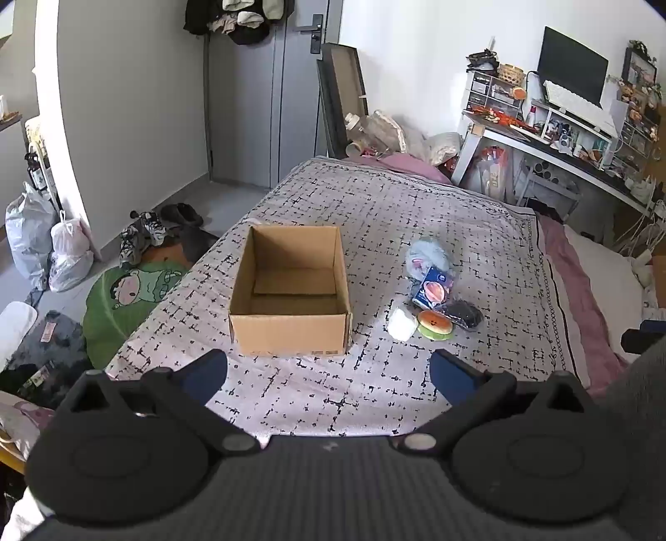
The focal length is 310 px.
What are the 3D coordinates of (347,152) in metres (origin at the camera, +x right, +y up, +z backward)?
(0.068, 0.486, -1.140)

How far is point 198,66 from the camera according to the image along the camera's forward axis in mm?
1338

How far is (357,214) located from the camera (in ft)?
2.46

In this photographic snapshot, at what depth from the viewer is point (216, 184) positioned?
182.1 cm

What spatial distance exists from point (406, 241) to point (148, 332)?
0.55 m

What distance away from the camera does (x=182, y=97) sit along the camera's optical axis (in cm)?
134.1

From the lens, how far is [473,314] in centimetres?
47.4

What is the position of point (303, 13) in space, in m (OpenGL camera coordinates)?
(-0.128, 1.262, -1.077)

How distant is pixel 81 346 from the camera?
2.731ft

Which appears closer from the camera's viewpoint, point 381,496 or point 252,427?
point 381,496

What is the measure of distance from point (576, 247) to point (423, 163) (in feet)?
2.02

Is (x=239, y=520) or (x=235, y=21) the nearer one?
(x=239, y=520)

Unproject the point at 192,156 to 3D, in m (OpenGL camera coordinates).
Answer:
(-0.815, 0.720, -1.621)

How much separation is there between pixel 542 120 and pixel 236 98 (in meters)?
1.55

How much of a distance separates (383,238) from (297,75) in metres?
1.15

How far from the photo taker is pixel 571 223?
1.18m

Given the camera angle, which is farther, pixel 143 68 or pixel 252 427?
pixel 143 68

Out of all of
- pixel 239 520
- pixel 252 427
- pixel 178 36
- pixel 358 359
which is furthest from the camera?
pixel 178 36

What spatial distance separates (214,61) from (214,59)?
0.64 inches

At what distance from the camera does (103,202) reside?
112.2 cm

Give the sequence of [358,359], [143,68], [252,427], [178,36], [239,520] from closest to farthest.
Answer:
1. [239,520]
2. [252,427]
3. [358,359]
4. [143,68]
5. [178,36]

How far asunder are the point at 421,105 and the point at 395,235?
0.92 m

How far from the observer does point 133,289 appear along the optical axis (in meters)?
1.10
